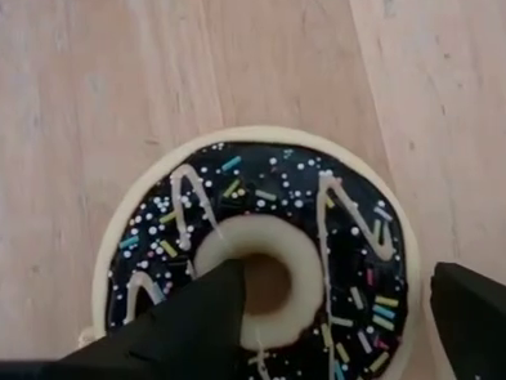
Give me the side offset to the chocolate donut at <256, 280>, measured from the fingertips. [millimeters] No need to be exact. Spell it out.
Twenty millimetres to the left.
